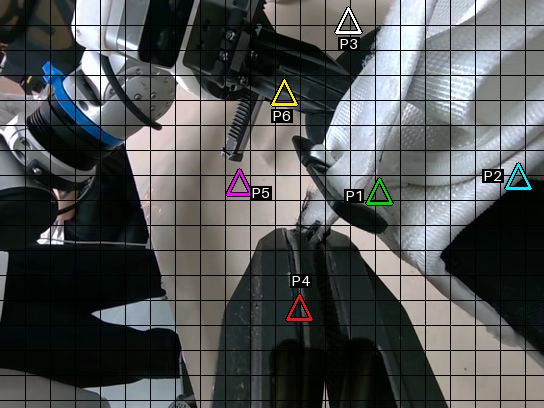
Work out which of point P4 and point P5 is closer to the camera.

point P4

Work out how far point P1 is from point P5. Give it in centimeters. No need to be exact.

17 cm

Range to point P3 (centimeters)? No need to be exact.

20 cm

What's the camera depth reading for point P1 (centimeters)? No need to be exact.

9 cm

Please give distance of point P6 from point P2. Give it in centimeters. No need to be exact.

11 cm

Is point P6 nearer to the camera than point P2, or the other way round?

point P2

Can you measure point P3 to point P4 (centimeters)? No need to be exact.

20 cm

